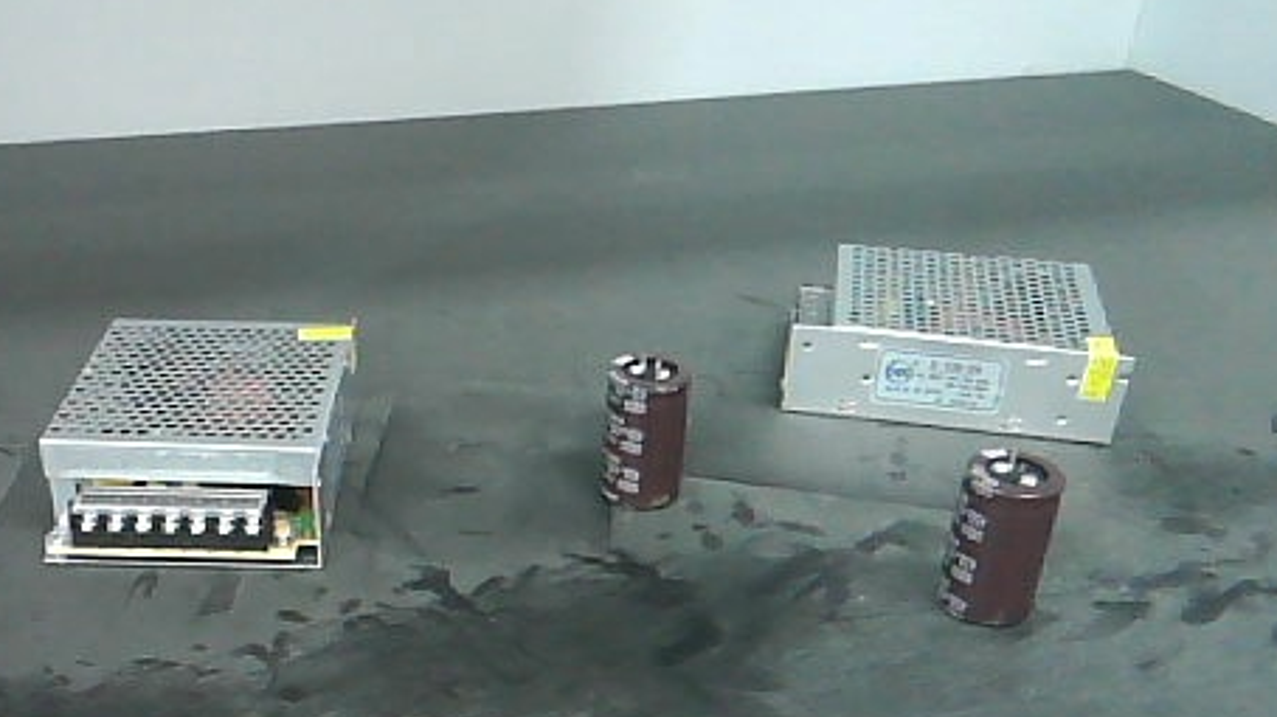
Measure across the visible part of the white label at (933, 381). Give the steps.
Physical size ≈ 4.9 cm
Opposite edges: (876, 375), (1001, 389)
Size in the image = √((1001 - 876)² + (389 - 375)²) = 126 px
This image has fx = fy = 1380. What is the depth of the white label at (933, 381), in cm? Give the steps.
Distance = focal length × physical size / size in the image = 1380 × 4.9 / 126 = 53.7 cm
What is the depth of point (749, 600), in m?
0.467
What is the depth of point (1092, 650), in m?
0.444
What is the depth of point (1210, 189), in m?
0.830
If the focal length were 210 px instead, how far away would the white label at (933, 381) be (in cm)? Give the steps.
Distance = focal length × physical size / size in the image = 210 × 4.9 / 126 = 8.2 cm
